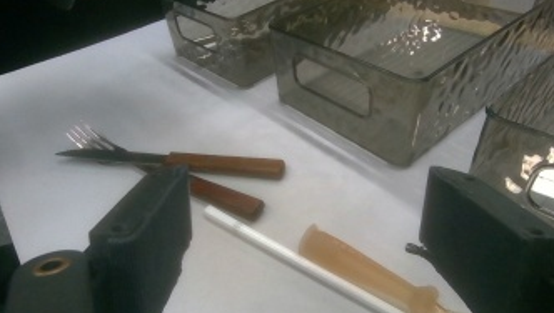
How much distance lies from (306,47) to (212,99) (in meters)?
0.131

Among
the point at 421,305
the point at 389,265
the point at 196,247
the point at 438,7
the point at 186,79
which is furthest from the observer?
the point at 438,7

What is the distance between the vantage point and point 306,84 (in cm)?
33.0

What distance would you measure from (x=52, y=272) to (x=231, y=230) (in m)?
0.190

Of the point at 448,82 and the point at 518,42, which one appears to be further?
the point at 518,42

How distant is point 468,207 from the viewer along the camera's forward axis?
0.082 meters

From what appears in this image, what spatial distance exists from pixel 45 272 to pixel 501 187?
22.6 cm

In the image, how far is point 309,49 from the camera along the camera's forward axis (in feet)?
0.935

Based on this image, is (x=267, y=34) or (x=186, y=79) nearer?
(x=267, y=34)

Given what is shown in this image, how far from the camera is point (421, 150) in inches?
10.84

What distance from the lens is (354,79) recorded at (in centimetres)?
26.3

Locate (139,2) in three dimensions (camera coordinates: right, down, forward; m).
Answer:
(-0.394, -0.442, 1.039)

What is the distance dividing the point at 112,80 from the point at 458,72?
0.370 metres

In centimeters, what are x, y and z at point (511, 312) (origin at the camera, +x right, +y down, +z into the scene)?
(4.6, 3.1, 7.0)

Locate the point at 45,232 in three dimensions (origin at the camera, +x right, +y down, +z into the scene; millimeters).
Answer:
(-169, 56, 261)

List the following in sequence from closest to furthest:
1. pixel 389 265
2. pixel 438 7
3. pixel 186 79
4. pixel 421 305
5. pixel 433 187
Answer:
pixel 433 187
pixel 421 305
pixel 389 265
pixel 186 79
pixel 438 7

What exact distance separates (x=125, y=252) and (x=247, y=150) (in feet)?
0.814

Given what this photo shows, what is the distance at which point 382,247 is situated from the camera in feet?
0.743

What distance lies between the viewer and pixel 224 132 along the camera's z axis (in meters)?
0.334

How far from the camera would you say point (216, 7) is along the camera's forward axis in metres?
0.488

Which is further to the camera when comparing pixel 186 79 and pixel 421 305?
pixel 186 79

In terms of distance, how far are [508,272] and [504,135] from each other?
0.482 feet

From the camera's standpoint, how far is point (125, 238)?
64 mm
